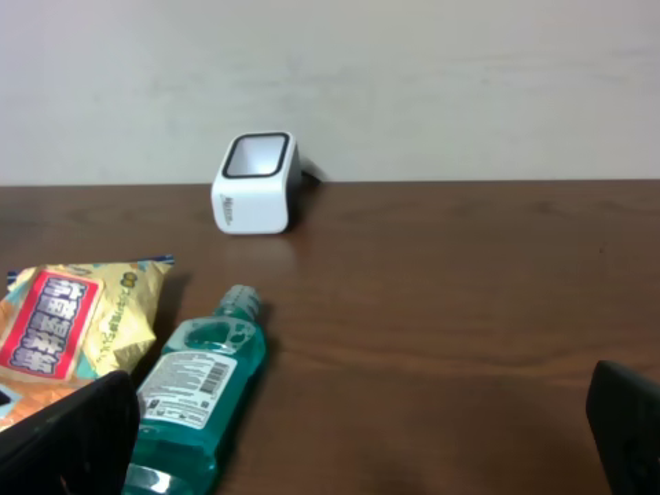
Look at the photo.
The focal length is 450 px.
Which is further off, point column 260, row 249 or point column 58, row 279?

point column 260, row 249

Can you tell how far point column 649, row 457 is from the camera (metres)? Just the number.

0.076

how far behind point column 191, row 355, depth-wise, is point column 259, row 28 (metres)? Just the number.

0.234

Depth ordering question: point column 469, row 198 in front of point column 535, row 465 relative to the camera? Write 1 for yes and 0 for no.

0

